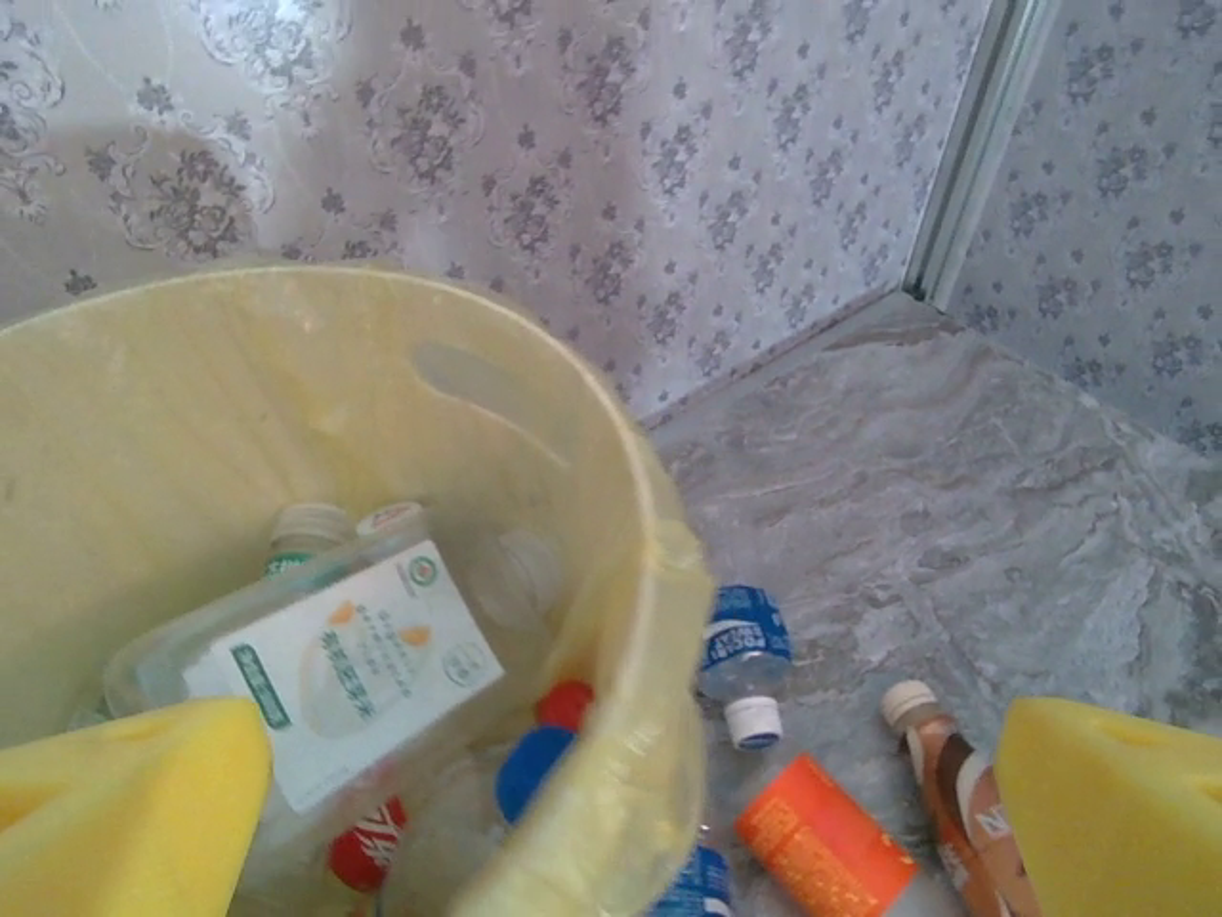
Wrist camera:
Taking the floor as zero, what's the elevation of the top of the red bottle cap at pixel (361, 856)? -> around 190 millimeters
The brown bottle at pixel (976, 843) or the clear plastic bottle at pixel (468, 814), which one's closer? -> the clear plastic bottle
